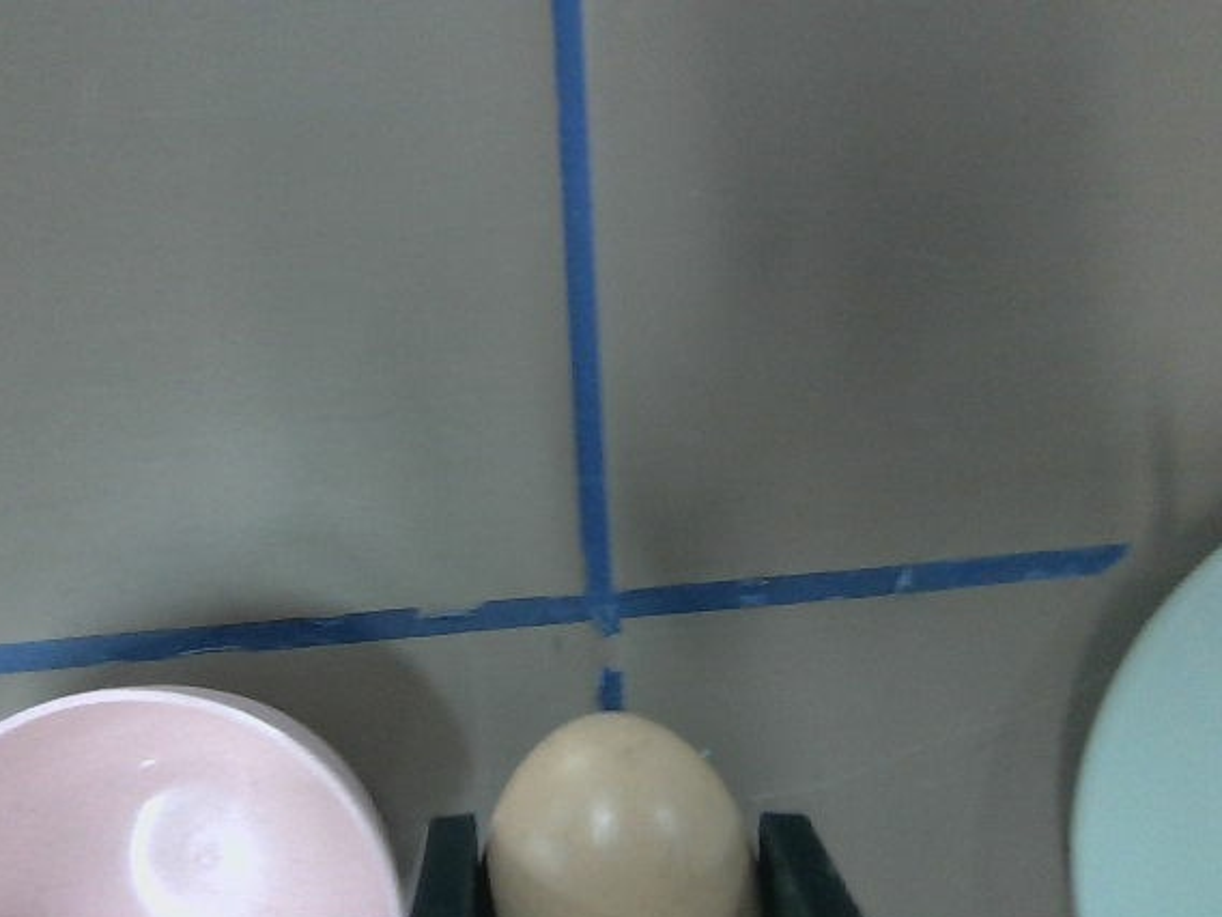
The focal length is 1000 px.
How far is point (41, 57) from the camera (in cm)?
32.9
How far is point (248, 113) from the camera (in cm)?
33.3
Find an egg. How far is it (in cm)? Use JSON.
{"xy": [622, 872], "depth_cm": 13.7}
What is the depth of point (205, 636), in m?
0.342
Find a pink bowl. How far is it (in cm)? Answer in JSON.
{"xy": [115, 844], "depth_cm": 32.8}
